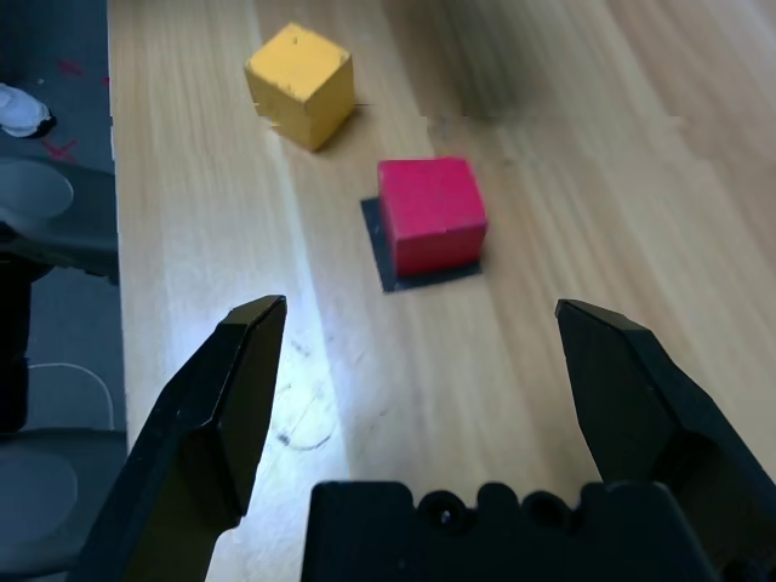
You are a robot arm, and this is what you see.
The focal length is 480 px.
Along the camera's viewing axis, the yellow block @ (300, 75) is 0.235 metres out.
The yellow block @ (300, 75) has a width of 0.054 metres.
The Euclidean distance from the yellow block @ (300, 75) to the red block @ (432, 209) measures 0.100 metres.
